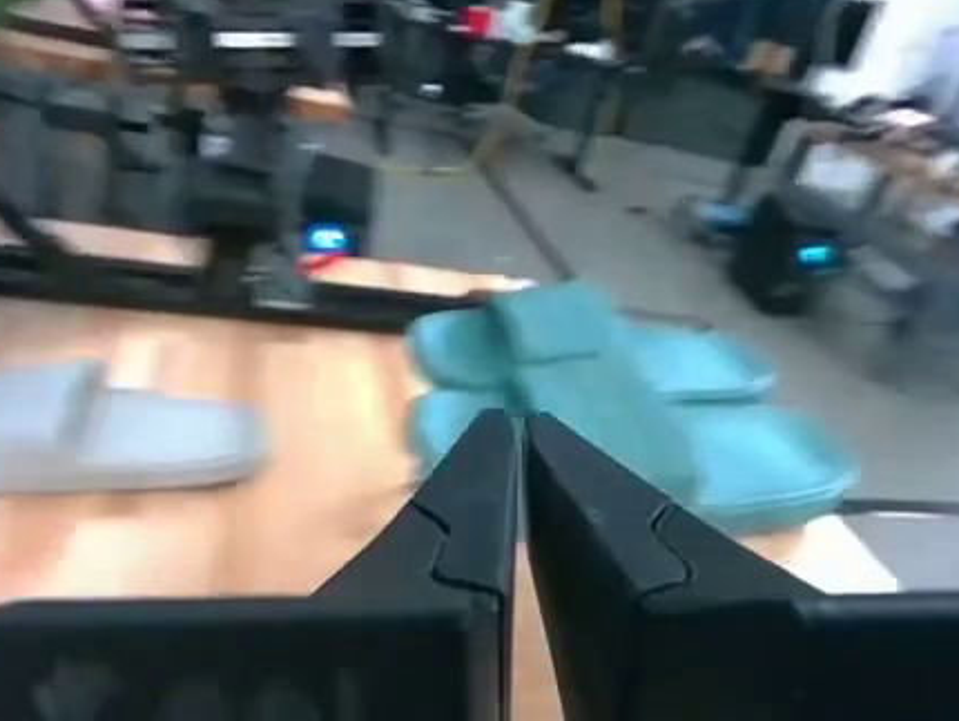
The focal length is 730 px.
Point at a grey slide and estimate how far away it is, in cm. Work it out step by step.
Location: (30, 431)
Opposite edges: (63, 362), (63, 492)
Apparent size = 492 - 362 = 130 px
Real size ≈ 9.1 cm
Distance = focal length * real size / apparent size = 730 * 9.1 / 130 = 51.1 cm
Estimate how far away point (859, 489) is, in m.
2.35
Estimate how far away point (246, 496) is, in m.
0.55
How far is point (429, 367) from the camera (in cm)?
43.2
